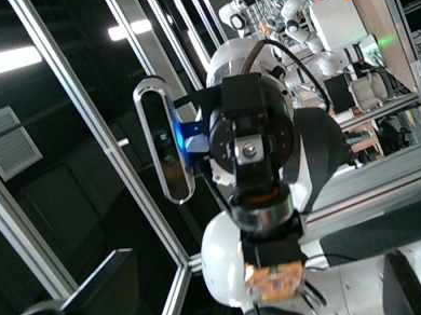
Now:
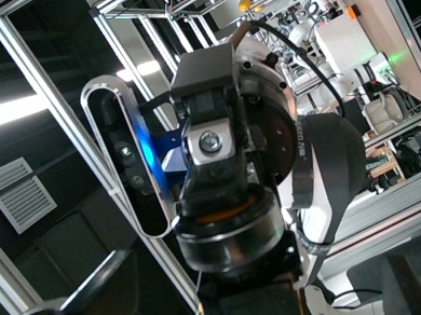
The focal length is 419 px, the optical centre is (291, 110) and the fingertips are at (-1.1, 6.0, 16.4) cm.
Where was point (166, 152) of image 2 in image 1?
[189, 137]
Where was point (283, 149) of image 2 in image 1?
[284, 145]
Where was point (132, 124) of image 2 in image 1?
[171, 118]
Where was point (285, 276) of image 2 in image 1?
[293, 235]
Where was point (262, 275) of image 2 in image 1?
[279, 233]
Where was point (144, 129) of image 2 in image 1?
[177, 121]
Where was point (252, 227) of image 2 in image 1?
[277, 207]
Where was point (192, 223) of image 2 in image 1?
[241, 202]
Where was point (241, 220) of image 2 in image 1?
[270, 202]
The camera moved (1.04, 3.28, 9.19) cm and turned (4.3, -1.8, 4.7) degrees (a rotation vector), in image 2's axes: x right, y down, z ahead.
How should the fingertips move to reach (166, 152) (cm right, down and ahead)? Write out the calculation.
Match in image 1: (189, 137)
Lens distortion: small
Corrected for the turn = (189, 137) rotated by (-4.3, 1.8, -4.7) degrees = (206, 176)
Disparity in x = 206 - 166 = 40 px
Pixels from centre = 206 - 291 = -85 px
Depth = (focal length * move right - pixels from centre * move ahead) / disparity = (419 * 1.04 - (-85) * 9.19) / 40 = (435.76 - (-781.15)) / 40 = 1216.91 / 40 = 30.4 cm
Right of the camera = (x - centre x) * depth / focal length = (166 - 291) * 30.4 / 419 = -9.1 cm
Down from the camera = (y - centre y) * depth / focal length = (152 - 110) * 30.4 / 419 = 3.0 cm
From the fingertips = (right, down, depth) - fingertips = (-9.1, 3.0, 30.4) - (-1.1, 6.0, 16.4) = (-8.0, -3.0, 14.0) cm
Between the fingers? no
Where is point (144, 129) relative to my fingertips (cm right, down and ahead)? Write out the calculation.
Match in image 1: (177, 121)
Lens distortion: small
Corrected for the turn = (177, 121) rotated by (-4.3, 1.8, -4.7) degrees = (193, 161)
Disparity in x = 193 - 144 = 49 px
Pixels from centre = 193 - 291 = -98 px
Depth = (focal length * move right - pixels from centre * move ahead) / disparity = (419 * 1.04 - (-98) * 9.19) / 49 = (435.76 - (-900.62)) / 49 = 1336.38 / 49 = 27.3 cm
Right of the camera = (x - centre x) * depth / focal length = (144 - 291) * 27.3 / 419 = -9.6 cm
Down from the camera = (y - centre y) * depth / focal length = (129 - 110) * 27.3 / 419 = 1.2 cm
From the fingertips = (right, down, depth) - fingertips = (-9.6, 1.2, 27.3) - (-1.1, 6.0, 16.4) = (-8.5, -4.8, 10.9) cm
Between the fingers? no
